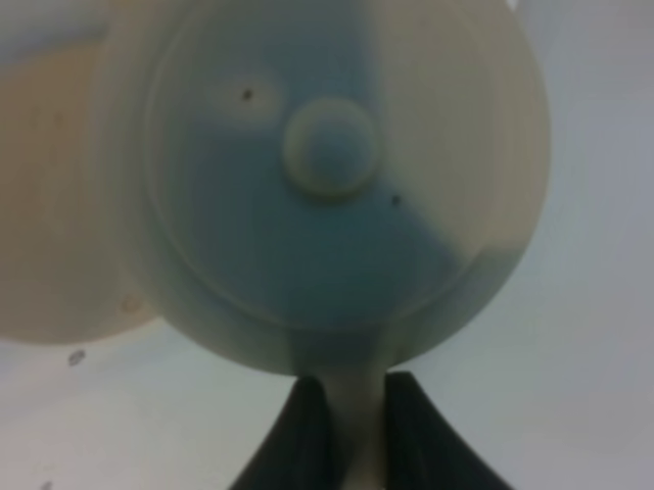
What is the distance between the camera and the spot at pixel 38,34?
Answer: Its depth is about 16.7 centimetres.
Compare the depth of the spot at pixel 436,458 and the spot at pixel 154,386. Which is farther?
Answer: Looks like the spot at pixel 154,386.
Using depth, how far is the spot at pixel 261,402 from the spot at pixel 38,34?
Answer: Close to 22.4 centimetres.
